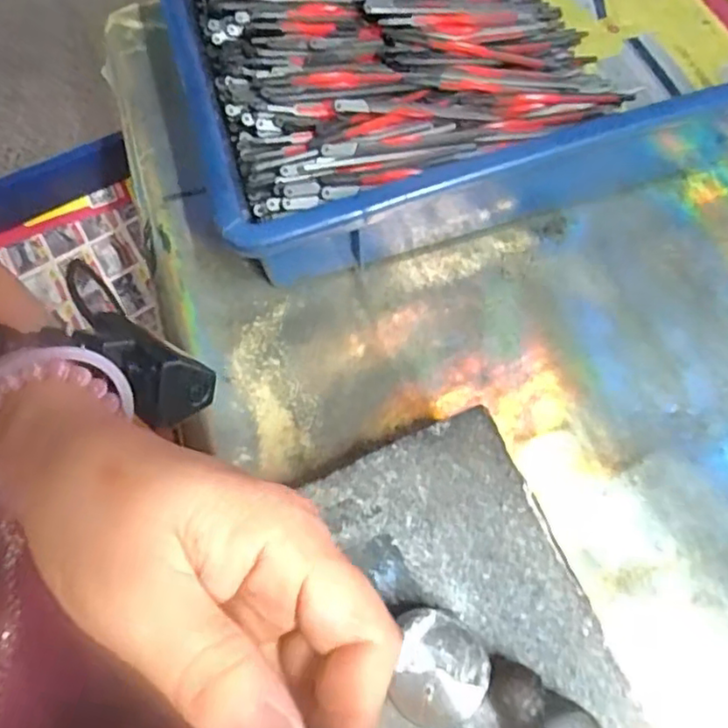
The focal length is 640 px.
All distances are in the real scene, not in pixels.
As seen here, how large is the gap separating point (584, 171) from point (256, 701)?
33.0 cm

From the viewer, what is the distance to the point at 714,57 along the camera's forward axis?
42.4 centimetres

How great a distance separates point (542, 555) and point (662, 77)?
1.092 ft

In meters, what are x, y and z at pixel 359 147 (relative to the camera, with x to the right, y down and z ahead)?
(-0.003, -0.119, 0.344)

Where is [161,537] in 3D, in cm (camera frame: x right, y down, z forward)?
(-5.2, 4.4, 16.6)

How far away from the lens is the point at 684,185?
15.23 inches

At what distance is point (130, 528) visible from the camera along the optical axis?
0.166 meters

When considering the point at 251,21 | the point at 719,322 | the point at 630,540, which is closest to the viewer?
the point at 630,540

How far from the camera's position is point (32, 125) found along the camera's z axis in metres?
1.209

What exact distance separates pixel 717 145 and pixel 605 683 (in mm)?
320

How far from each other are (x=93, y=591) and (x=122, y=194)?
683 mm

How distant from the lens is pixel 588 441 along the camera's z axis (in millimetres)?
329

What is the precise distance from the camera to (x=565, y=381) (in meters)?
0.341

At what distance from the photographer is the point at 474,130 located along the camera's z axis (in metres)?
0.361

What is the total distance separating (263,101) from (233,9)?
8.7 cm

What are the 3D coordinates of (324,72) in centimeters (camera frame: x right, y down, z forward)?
(-2.4, -17.5, 37.2)

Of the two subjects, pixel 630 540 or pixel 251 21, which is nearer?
pixel 630 540

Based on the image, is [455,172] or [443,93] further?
[443,93]

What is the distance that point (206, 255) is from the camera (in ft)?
1.258

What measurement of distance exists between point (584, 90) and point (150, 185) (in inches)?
11.15

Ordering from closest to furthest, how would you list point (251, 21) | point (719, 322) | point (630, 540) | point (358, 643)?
point (358, 643), point (630, 540), point (719, 322), point (251, 21)

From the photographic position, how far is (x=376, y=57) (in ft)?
1.274

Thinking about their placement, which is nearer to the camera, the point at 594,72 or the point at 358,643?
the point at 358,643
